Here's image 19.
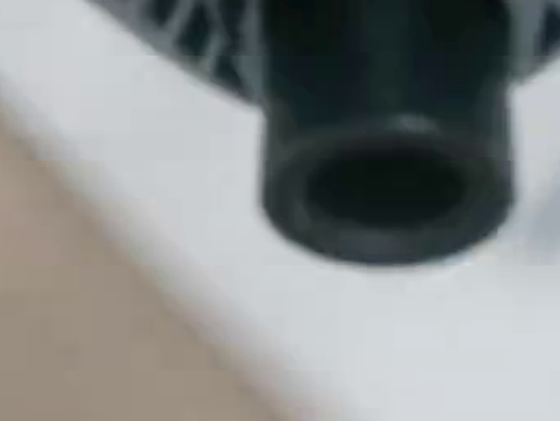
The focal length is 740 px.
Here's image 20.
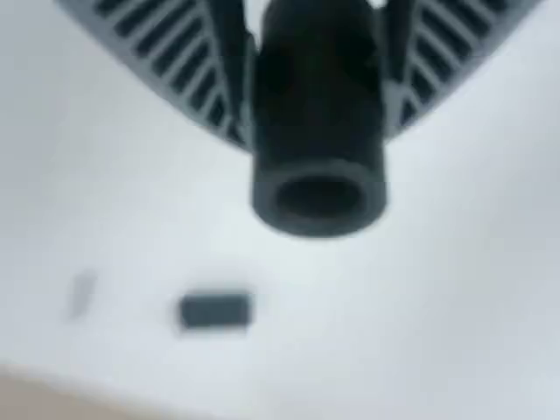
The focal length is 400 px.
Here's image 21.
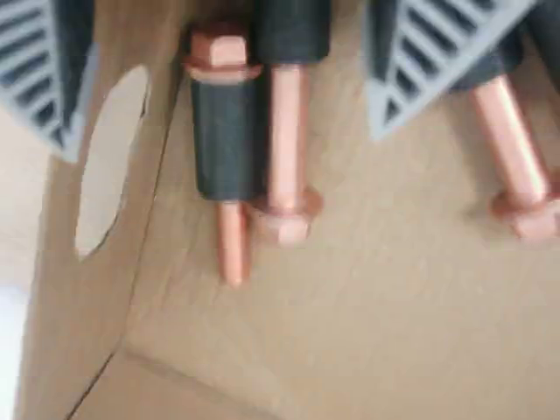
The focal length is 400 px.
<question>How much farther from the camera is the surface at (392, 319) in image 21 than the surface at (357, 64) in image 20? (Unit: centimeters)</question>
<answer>3.7</answer>
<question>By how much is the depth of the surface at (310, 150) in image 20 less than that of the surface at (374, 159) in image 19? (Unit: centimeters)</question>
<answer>2.3</answer>
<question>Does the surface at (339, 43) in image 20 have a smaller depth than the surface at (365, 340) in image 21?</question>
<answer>Yes.</answer>
